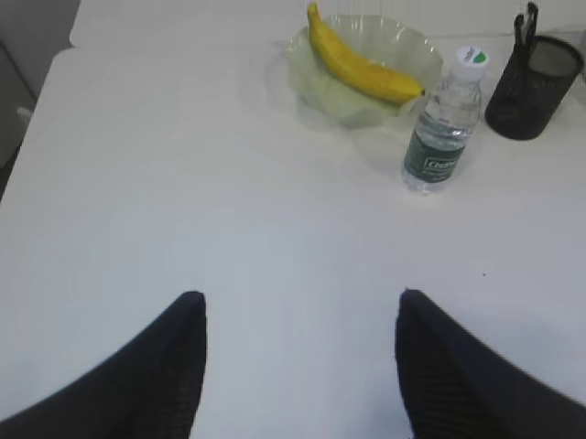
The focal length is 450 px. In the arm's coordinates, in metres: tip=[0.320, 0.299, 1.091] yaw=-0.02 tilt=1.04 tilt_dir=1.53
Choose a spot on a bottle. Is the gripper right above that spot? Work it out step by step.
Bottle: at (444, 133)
Spot straight below the gripper: below the image
Gap right in the image ≈ 0.161 m
Gap up in the image ≈ 0.302 m
Image right, in the arm's axes = (cos(yaw), sin(yaw)) = (cos(-0.02), sin(-0.02)) = (1.000, -0.020)
Image up, in the arm's axes = (-sin(yaw), cos(yaw)) = (0.020, 1.000)
Move = gap right * image right + gap up * image up = 0.161 * (1.000, -0.020) + 0.302 * (0.020, 1.000) = (0.167, 0.299) m
New position = tip + move = (0.320, 0.299) + (0.167, 0.299) = (0.487, 0.598) m
Distance to move = sqrt(0.167^2 + 0.299^2) = 0.342 m
Lined up (within 0.02 m)? 0.342 >= 0.02, so no
